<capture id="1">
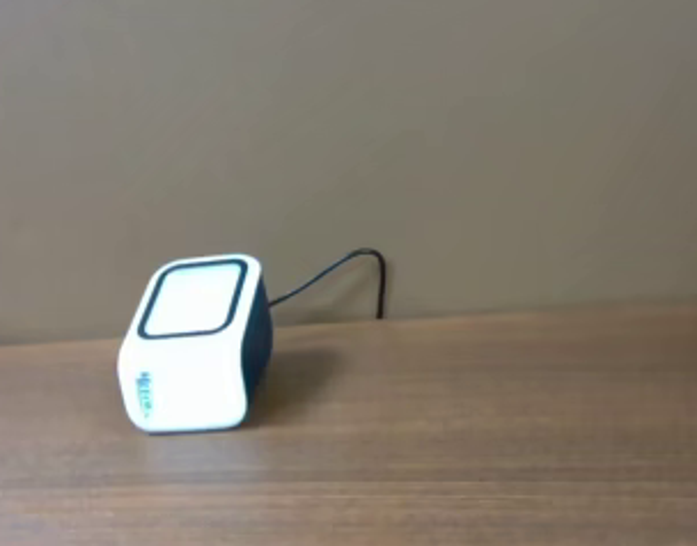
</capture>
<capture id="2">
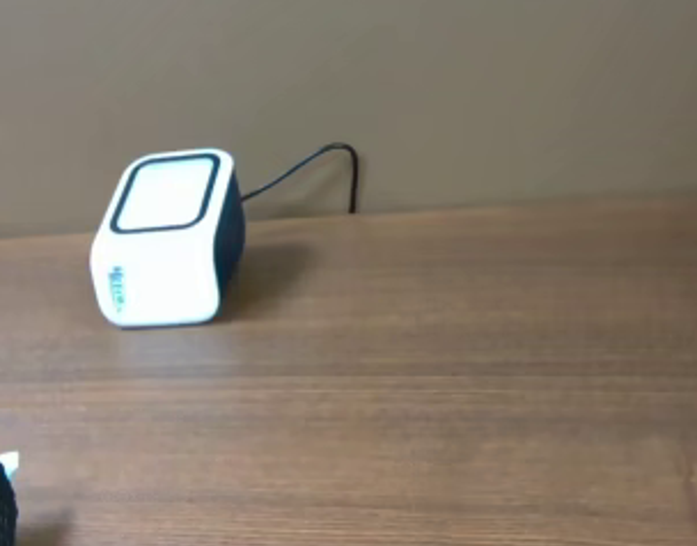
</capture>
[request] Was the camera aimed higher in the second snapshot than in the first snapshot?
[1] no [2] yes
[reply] 1
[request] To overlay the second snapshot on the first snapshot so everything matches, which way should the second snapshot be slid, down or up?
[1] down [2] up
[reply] 1
